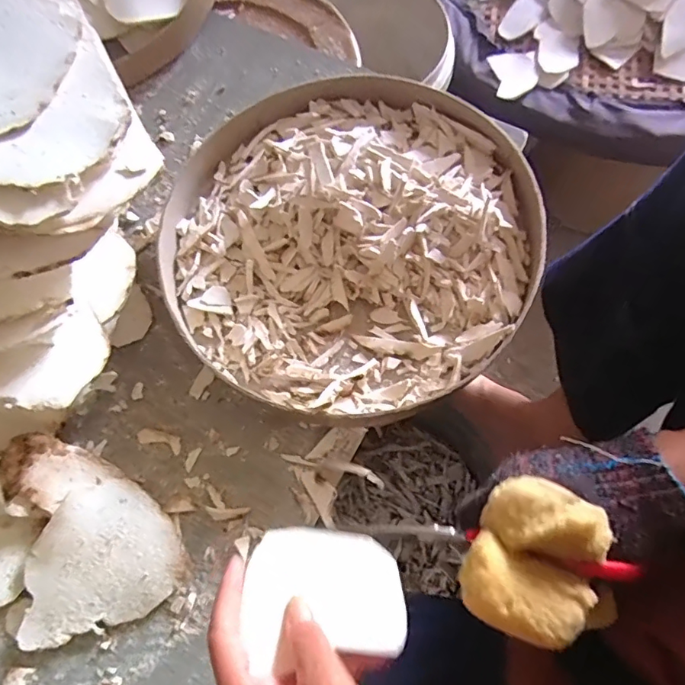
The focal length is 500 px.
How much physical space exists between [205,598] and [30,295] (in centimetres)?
24.1

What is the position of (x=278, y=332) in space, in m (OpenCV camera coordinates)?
(-0.052, -0.008, 0.409)

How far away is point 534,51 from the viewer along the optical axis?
0.79 m

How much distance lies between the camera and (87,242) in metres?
0.32

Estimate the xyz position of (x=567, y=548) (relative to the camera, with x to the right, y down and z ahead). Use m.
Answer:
(0.111, 0.102, 0.249)

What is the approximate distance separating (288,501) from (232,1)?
53.7 centimetres

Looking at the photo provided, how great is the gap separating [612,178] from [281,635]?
81.2cm

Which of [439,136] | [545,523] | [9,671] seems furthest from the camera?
[439,136]

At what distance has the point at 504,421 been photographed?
496 millimetres

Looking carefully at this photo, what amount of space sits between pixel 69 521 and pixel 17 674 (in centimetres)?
10.5

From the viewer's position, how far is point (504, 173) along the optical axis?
42.6cm

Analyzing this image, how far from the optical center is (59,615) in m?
0.35

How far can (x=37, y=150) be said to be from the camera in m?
0.29

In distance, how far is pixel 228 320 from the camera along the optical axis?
415 millimetres

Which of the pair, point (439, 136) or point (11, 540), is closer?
point (11, 540)

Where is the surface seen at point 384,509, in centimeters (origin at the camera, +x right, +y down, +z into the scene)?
(6.2, 24.4, 73.6)

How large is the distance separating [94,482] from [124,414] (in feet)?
0.19

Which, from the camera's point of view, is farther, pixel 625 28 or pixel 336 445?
pixel 625 28

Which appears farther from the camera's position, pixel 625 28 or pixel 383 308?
pixel 625 28

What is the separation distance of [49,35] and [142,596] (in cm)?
37.9

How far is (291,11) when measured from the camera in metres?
0.55

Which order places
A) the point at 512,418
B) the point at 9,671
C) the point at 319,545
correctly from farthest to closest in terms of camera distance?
the point at 512,418, the point at 9,671, the point at 319,545

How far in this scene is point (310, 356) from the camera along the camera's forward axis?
0.40m
